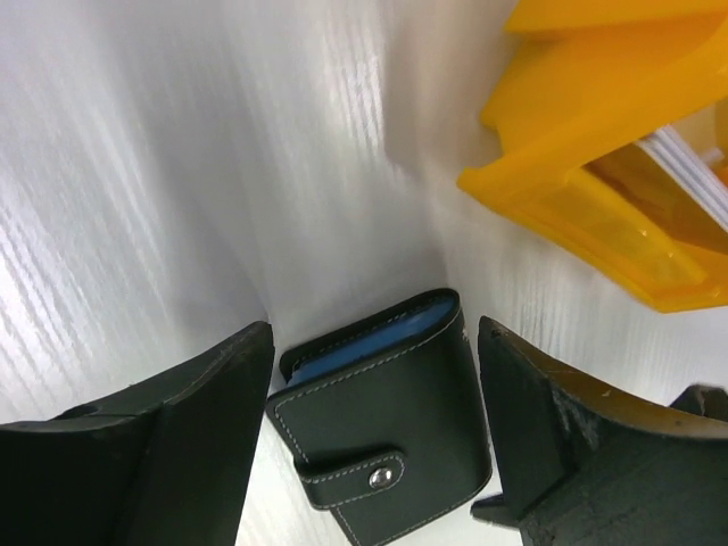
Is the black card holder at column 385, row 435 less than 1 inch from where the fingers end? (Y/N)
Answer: N
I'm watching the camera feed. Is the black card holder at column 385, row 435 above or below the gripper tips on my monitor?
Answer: below
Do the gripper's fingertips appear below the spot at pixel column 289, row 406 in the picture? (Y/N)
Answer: N
